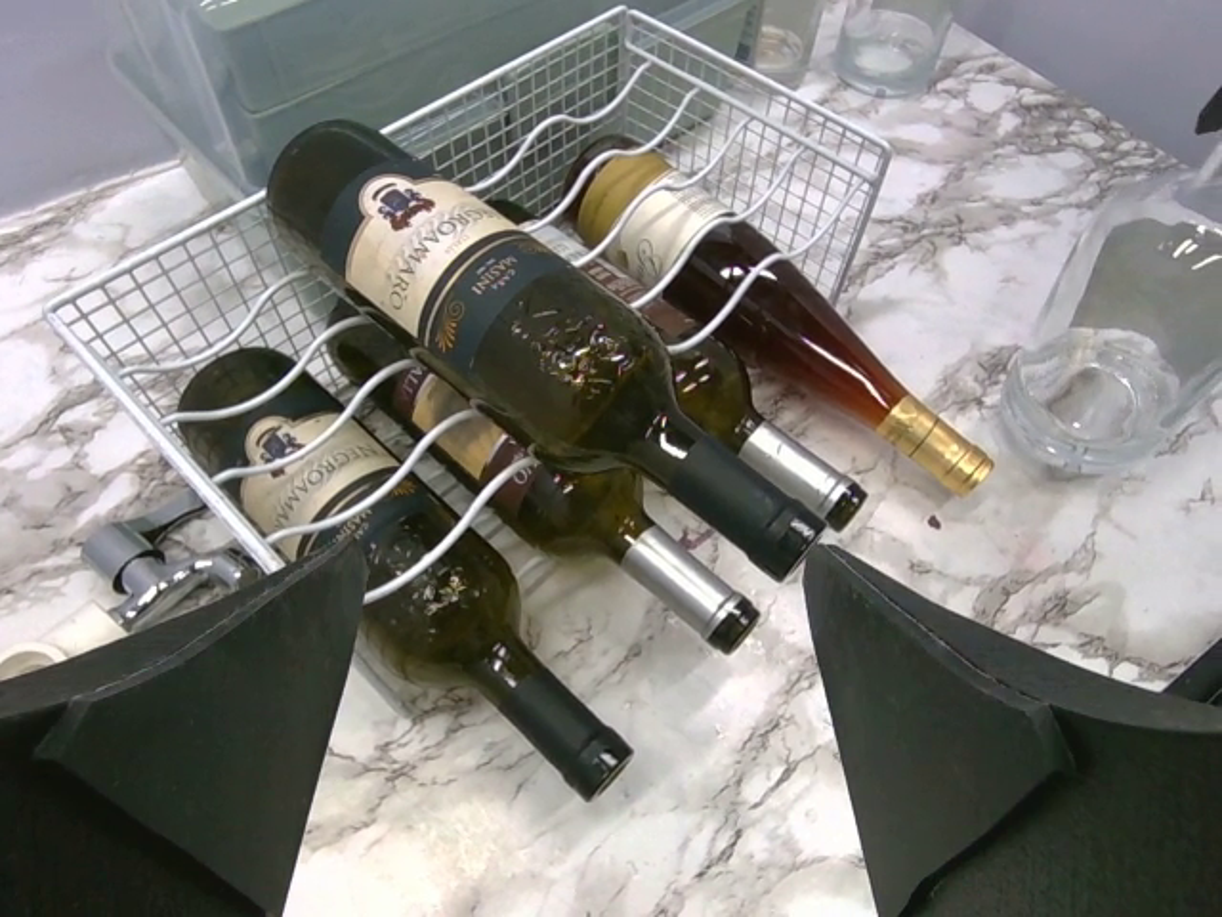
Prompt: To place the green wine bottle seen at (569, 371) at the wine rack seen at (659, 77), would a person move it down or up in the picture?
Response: Up.

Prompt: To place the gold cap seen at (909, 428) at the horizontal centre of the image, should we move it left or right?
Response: Left.

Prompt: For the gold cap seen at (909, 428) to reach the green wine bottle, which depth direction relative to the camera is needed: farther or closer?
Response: Closer.

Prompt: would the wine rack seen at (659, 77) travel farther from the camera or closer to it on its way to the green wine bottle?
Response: Closer.

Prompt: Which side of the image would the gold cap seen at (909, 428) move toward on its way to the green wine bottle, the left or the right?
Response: Left.

